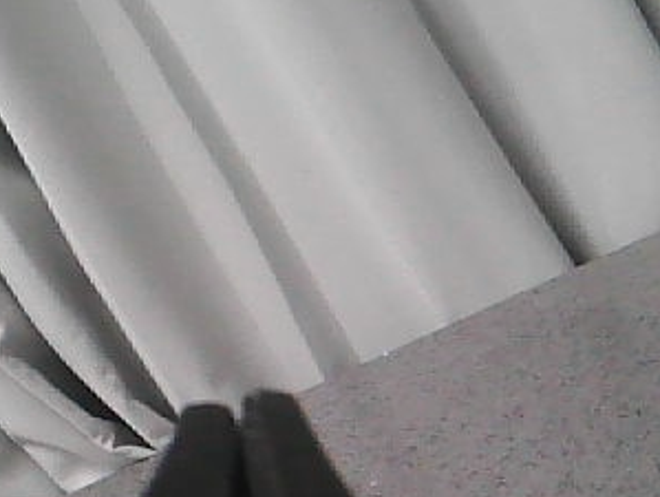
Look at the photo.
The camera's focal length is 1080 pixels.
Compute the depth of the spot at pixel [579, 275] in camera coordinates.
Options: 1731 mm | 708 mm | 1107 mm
708 mm
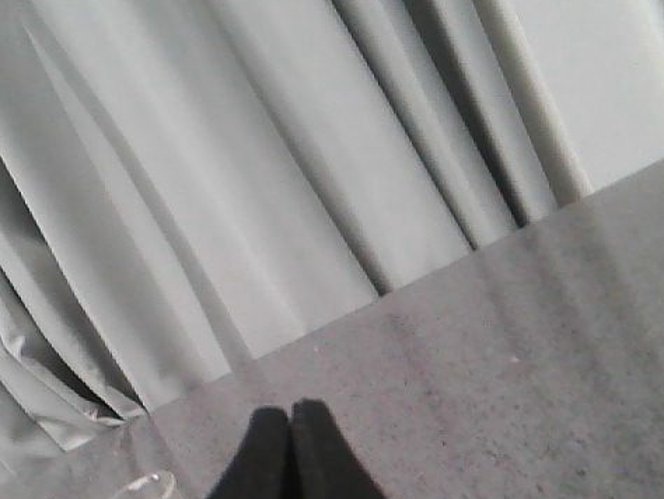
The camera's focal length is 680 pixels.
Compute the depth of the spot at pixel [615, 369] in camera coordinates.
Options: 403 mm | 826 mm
403 mm
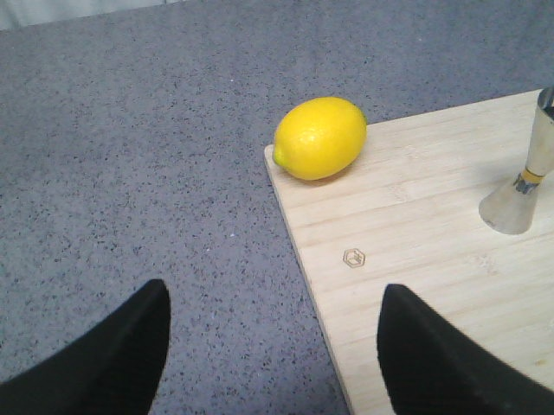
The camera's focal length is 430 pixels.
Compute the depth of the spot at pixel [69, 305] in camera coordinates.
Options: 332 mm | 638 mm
332 mm
